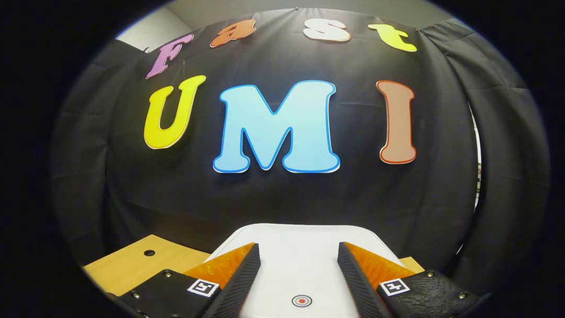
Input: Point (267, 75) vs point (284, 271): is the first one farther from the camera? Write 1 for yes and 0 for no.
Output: 1
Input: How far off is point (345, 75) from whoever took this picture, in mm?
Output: about 405mm
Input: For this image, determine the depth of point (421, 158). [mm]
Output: about 395mm
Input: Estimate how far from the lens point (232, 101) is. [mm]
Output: about 439mm
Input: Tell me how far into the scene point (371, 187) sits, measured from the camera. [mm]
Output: about 410mm
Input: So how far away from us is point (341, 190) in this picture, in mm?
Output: about 411mm
